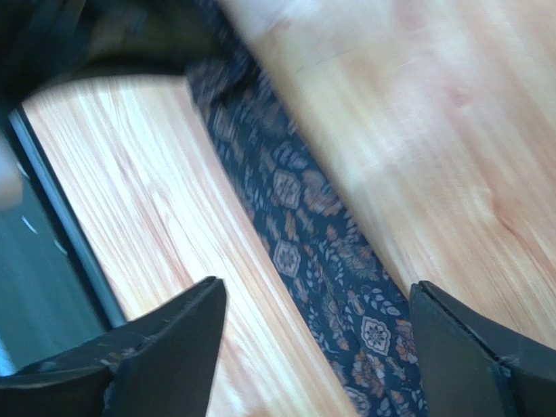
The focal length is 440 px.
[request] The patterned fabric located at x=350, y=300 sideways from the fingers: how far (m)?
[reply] Right: 0.019 m
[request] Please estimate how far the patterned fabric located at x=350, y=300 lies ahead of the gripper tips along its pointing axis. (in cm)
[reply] About 4.2 cm
